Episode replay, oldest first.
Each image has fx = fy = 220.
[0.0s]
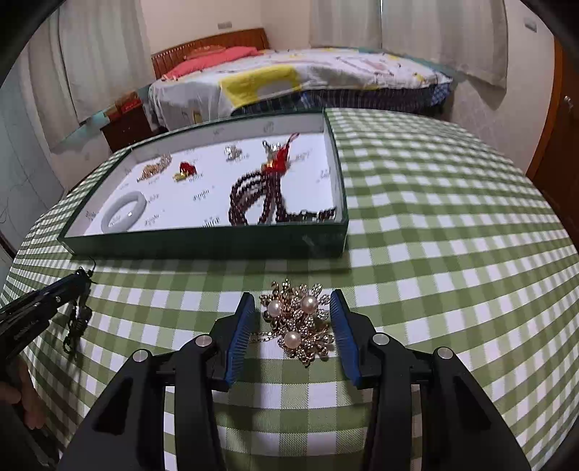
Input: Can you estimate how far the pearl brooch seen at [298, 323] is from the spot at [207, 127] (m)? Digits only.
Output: 0.291
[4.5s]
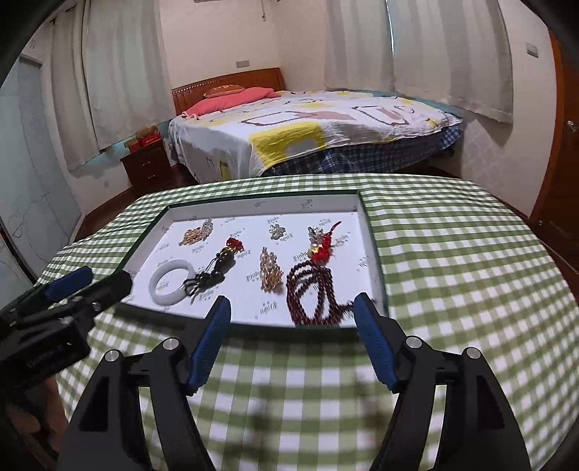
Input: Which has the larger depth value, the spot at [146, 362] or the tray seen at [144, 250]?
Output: tray seen at [144, 250]
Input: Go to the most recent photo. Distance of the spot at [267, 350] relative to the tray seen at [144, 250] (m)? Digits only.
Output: 0.253
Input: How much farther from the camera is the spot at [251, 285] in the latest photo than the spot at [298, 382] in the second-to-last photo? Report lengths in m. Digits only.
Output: 0.139
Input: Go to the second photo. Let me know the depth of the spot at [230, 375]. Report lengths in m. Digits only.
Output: 0.163
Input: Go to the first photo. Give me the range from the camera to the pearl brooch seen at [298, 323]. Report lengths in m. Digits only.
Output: 0.110
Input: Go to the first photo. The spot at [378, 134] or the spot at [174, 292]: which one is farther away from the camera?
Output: spot at [378, 134]
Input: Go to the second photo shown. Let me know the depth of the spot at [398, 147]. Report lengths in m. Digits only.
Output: 0.783
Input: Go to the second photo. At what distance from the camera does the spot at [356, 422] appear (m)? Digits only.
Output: 0.121
